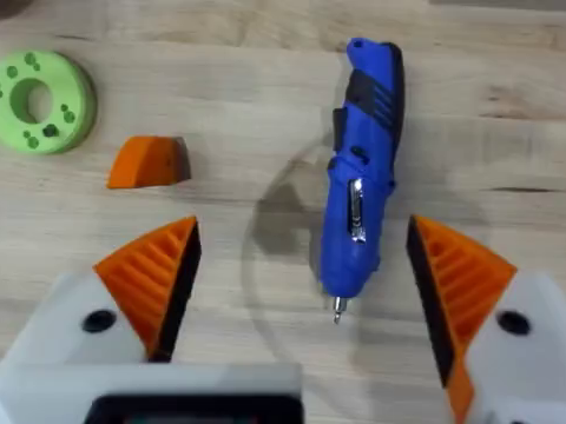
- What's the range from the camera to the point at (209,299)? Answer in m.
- It's roughly 0.388 m from the lens.
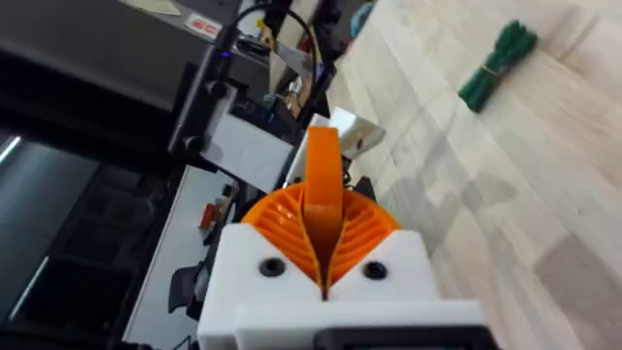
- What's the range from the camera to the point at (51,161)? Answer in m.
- It's roughly 3.048 m from the lens.
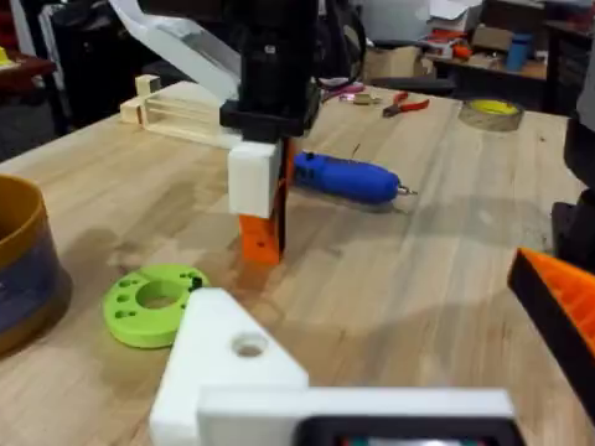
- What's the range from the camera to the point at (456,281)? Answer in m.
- It's roughly 0.437 m from the lens.
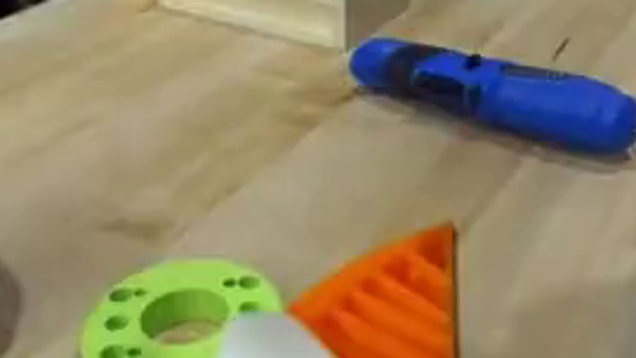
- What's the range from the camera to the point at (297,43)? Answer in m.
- It's roughly 0.693 m from the lens.
